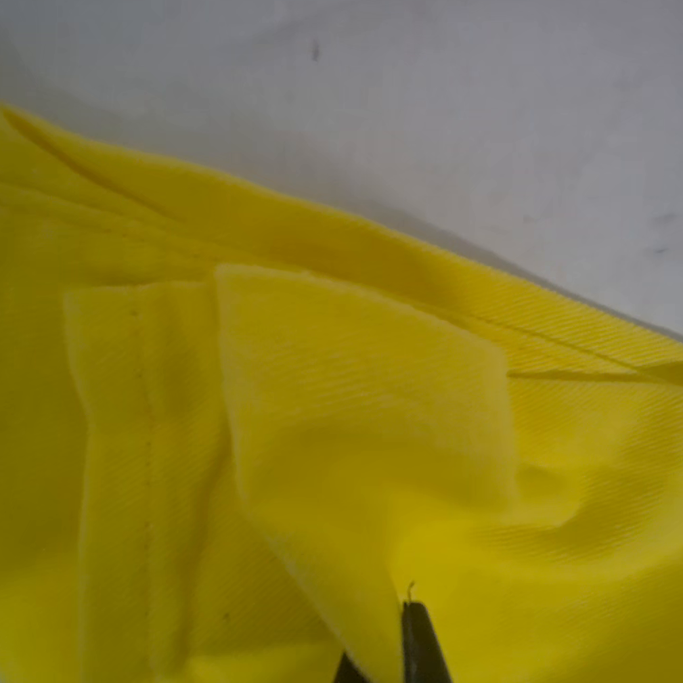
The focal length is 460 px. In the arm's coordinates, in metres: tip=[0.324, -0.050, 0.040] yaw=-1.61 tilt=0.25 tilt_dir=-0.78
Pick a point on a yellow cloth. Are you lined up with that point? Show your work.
Yellow cloth: at (205, 412)
Where the gripper would land: (350, 543)
Offset right in the picture ≈ -0.032 m
Offset up in the picture ≈ 0.040 m
Picture right, in the arm's axes = (cos(yaw), sin(yaw)) = (cos(-1.61), sin(-1.61)) = (-0.039, -0.999)
Picture up, in the arm's axes = (-sin(yaw), cos(yaw)) = (0.999, -0.039)
Move = offset right * picture right + offset up * picture up = -0.032 * (-0.039, -0.999) + 0.040 * (0.999, -0.039) = (0.041, 0.030) m
New position = tip + move = (0.324, -0.050) + (0.041, 0.030) = (0.365, -0.020) m
Length of the move = sqrt(0.041^2 + 0.030^2) = 0.051 m
Lined up (within 0.02 m)? 0.051 >= 0.02, so no
